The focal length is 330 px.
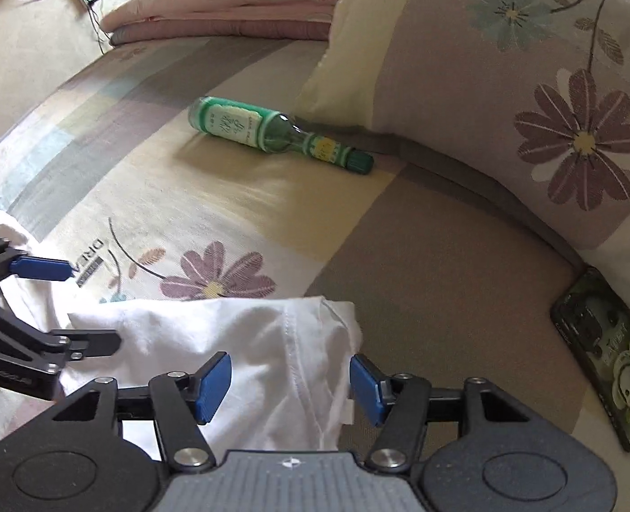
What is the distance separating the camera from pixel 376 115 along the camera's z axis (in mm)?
299

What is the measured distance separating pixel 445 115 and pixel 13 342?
331mm

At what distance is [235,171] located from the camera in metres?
0.353

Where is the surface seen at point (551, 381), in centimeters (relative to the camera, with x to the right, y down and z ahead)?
(18.0, 8.9, 19.2)

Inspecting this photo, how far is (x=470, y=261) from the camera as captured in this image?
255mm

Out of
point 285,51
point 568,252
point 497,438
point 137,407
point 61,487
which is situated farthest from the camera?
point 285,51

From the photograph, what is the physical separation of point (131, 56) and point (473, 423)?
3.548 ft

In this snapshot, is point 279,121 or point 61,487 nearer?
point 61,487

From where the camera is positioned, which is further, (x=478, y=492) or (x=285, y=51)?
(x=285, y=51)

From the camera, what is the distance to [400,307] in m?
0.242

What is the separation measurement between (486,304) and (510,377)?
59mm

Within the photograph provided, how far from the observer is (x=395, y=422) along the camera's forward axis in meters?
0.068

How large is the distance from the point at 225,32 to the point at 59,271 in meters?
0.679

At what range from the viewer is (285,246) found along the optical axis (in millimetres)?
287

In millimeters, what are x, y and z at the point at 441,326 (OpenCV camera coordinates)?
(93, 50, 229)

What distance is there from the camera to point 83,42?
3.822 feet

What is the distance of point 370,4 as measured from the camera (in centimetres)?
25.0
